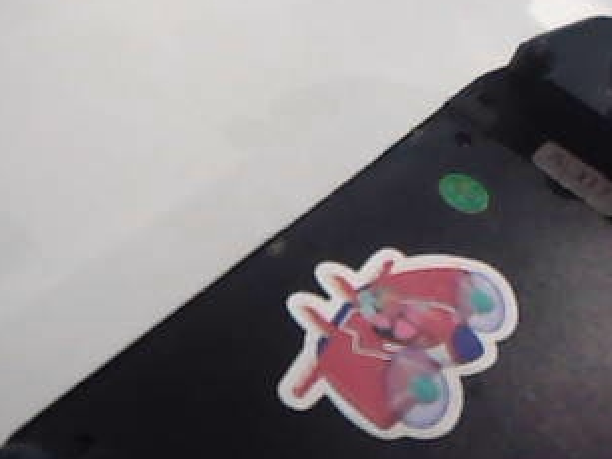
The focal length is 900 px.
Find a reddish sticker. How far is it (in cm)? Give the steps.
Location: (398, 326)
Opposite edges: (305, 334), (496, 356)
Span in the image = sqrt((496 - 305)^2 + (356 - 334)^2) = 192 px
Physical span ≈ 3.5 cm
Depth = focal length * physical span / span in the image = 900 * 3.5 / 192 = 16.4 cm
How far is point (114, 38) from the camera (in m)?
0.216
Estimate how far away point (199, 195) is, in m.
0.197
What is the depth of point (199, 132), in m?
0.207
